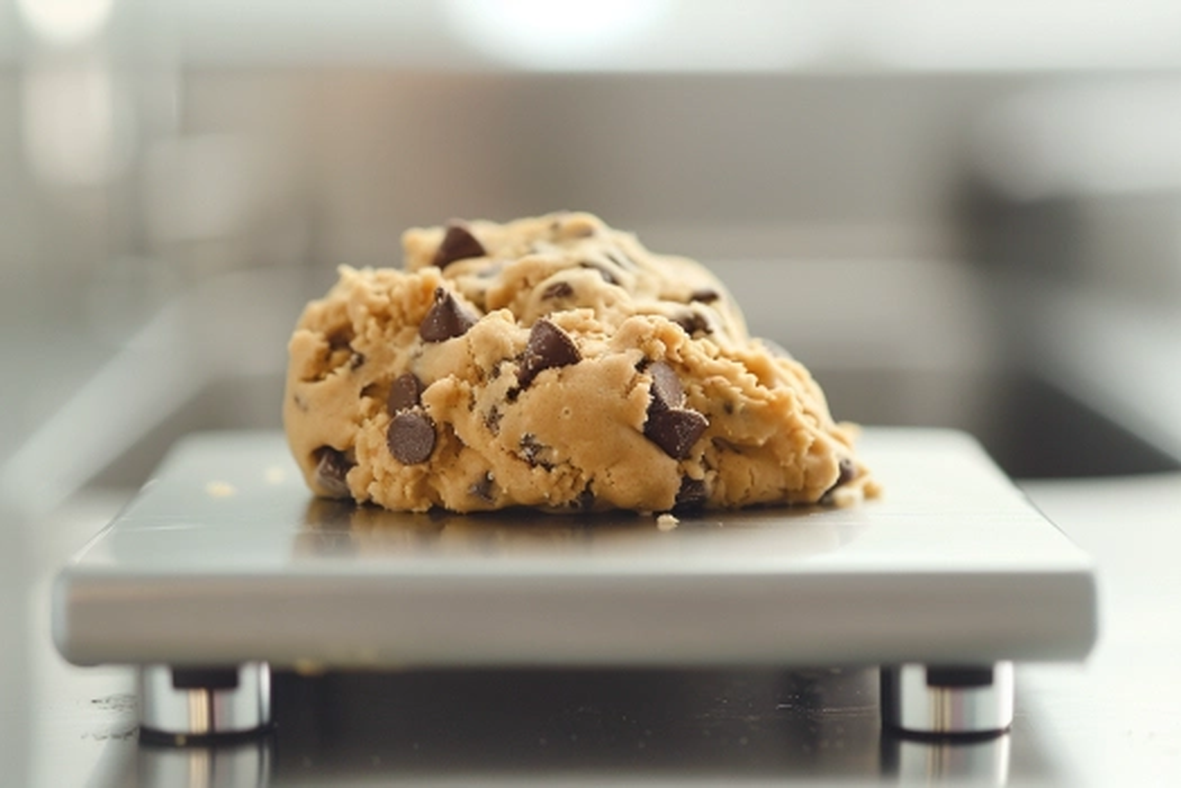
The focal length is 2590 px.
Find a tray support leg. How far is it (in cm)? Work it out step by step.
Position in the image: (203, 701)
Edges: (140, 705), (268, 696)
Span in pixels = √((268 - 140)² + (705 - 696)²) = 128 px
Real span ≈ 2.1 cm
Depth = focal length · real span / span in pixels = 2590 · 2.1 / 128 = 42.5 cm
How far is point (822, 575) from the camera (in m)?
0.417
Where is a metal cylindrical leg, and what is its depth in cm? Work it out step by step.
Position in the image: (948, 699)
Edges: (882, 699), (1011, 699)
Span in pixels = 1011 - 882 = 129 px
Real span ≈ 2.1 cm
Depth = focal length · real span / span in pixels = 2590 · 2.1 / 129 = 42.2 cm
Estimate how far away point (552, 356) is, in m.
0.472
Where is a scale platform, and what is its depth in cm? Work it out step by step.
Position in the image: (577, 591)
Edges: (55, 591), (1089, 581)
Span in pixels = √((1089 - 55)² + (591 - 581)²) = 1034 px
Real span ≈ 16.7 cm
Depth = focal length · real span / span in pixels = 2590 · 16.7 / 1034 = 41.8 cm
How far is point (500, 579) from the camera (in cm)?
41.6
